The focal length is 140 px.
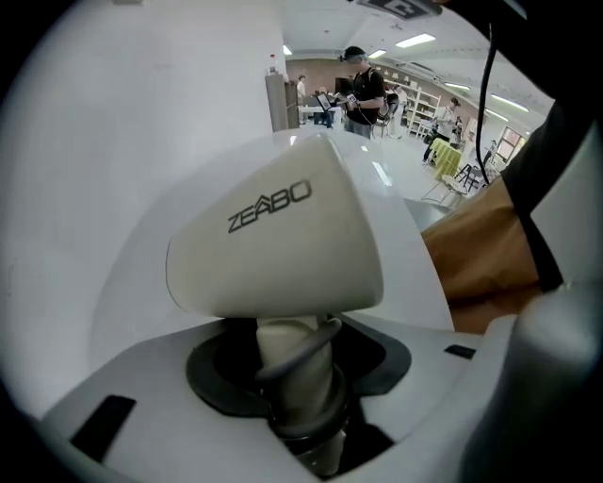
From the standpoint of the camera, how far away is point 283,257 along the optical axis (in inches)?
2.03

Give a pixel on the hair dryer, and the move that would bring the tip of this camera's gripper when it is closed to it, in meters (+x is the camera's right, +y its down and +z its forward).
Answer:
(278,236), offset (-0.017, -0.055, -0.057)

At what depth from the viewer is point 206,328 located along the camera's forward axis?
59 millimetres

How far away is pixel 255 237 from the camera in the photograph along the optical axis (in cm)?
5.5

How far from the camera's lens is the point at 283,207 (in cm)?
5.3

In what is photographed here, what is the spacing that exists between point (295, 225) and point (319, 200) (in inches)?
0.50

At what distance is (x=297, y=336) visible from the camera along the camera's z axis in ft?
0.198

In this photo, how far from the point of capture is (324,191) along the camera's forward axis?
0.161 ft

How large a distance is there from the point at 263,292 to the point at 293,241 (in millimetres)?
26

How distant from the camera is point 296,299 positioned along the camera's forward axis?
0.055 m

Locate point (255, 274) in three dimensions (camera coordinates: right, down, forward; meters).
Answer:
(-0.019, 0.013, 0.055)

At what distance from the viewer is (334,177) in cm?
4.9

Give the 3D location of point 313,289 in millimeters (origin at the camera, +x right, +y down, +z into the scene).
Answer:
(4, 18, 52)

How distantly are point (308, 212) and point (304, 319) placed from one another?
5.0cm

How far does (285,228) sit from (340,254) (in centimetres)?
2.2
